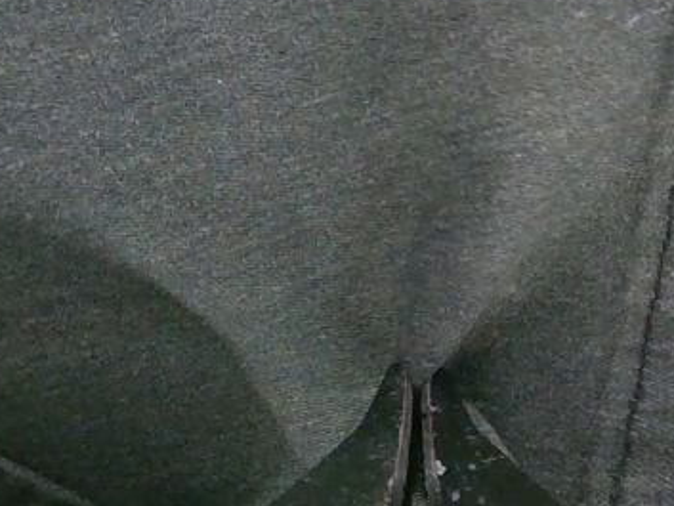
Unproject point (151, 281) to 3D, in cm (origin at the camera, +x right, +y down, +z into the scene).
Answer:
(-3.6, 0.6, 15.2)

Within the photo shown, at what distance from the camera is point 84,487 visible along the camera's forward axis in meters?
0.16

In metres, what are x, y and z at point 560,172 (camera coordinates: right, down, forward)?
(0.042, -0.015, 0.137)

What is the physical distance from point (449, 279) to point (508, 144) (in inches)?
1.13

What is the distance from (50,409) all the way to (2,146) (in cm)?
5.3

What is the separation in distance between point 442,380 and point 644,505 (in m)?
0.06

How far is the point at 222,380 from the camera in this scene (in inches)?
6.14

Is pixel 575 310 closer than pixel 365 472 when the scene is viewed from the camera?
No

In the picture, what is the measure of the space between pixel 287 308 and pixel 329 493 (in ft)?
0.23

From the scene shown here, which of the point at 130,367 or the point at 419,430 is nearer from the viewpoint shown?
the point at 419,430

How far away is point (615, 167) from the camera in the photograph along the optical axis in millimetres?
136

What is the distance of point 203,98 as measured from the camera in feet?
0.47

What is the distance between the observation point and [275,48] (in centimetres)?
14.1

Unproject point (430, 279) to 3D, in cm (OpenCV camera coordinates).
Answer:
(1.9, 0.5, 14.7)

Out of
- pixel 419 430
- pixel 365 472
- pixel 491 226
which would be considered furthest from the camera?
pixel 491 226

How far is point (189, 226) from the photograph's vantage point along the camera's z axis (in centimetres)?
14.9

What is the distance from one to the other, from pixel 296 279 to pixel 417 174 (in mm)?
32

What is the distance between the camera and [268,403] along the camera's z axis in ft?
0.51

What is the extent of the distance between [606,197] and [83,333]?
0.351ft

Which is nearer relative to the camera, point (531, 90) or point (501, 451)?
point (501, 451)

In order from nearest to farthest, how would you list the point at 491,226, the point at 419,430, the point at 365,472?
the point at 365,472, the point at 419,430, the point at 491,226

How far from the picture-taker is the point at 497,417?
0.15m

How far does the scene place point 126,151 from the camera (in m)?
0.15
